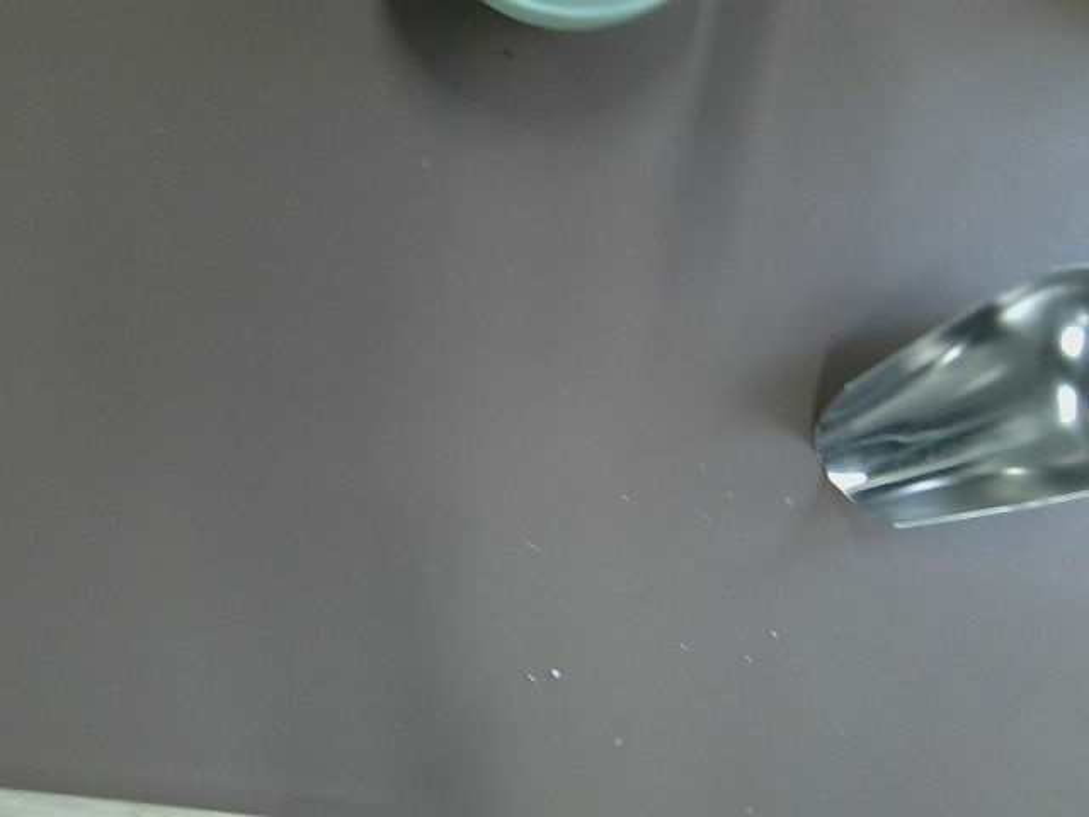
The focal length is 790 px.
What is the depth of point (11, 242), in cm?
32.4
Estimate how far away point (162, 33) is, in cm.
32.1
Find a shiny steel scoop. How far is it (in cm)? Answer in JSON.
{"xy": [965, 426], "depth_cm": 33.1}
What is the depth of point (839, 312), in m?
0.351
